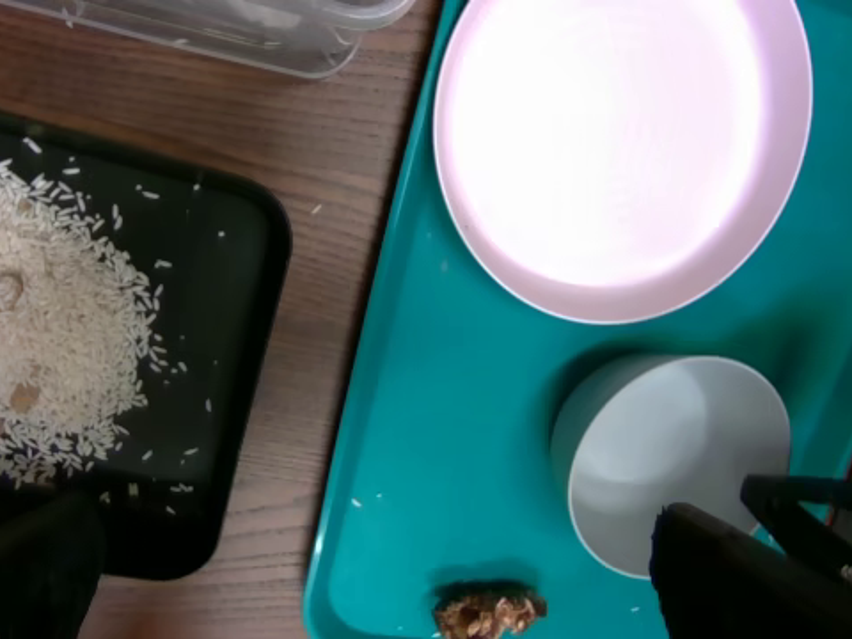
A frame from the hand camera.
To land the fingertips on the brown food scrap seen at 481,611, translate the gripper 57 mm to the right, 215 mm down and 146 mm forward.
To center on the teal tray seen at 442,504, the arm must translate right.
Straight-line range from the fingertips to the white bowl seen at 671,425: 285 mm.
Moving straight along its axis, the tool tip reaches the level of the teal tray after 173 mm.
